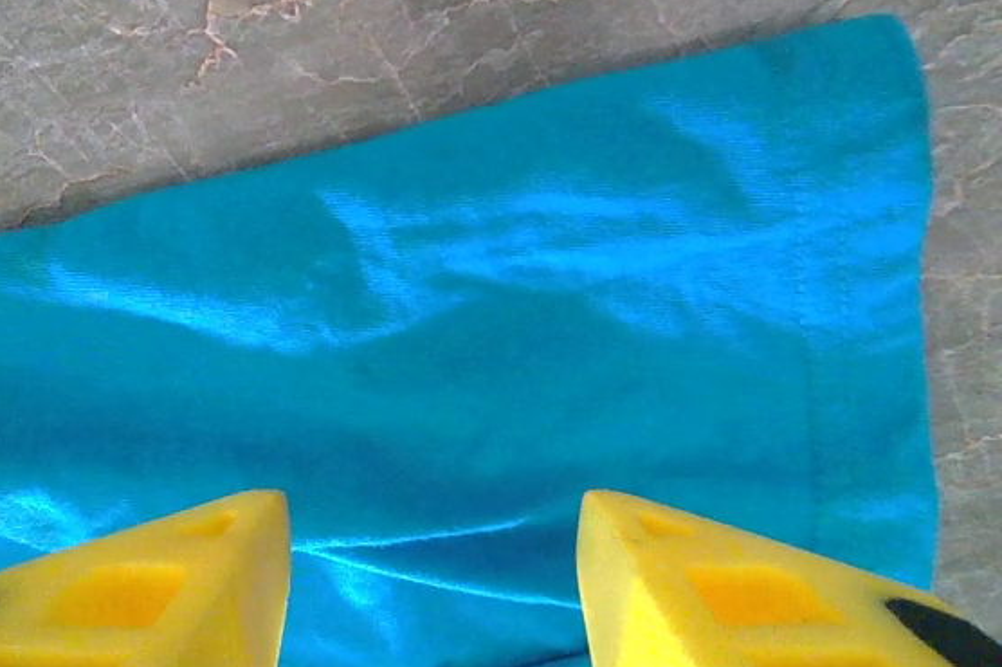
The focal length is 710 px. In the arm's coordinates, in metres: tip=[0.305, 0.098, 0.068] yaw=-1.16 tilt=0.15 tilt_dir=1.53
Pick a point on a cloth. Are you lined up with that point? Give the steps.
Cloth: at (482, 303)
Where the gripper would land: (468, 349)
Error right in the image: about 0.002 m
Error up in the image: about 0.010 m
Image right, in the arm's axes = (cos(yaw), sin(yaw)) = (cos(-1.16), sin(-1.16)) = (0.399, -0.917)
Image up, in the arm's axes = (-sin(yaw), cos(yaw)) = (0.917, 0.399)
Move = error right * image right + error up * image up = 0.002 * (0.399, -0.917) + 0.010 * (0.917, 0.399) = (0.010, 0.002) m
Goal = tip + move = (0.305, 0.098) + (0.010, 0.002) = (0.315, 0.100) m
Length of the move = sqrt(0.010^2 + 0.002^2) = 0.010 m
Lined up (within 0.02 m)? 0.010 < 0.02, so yes
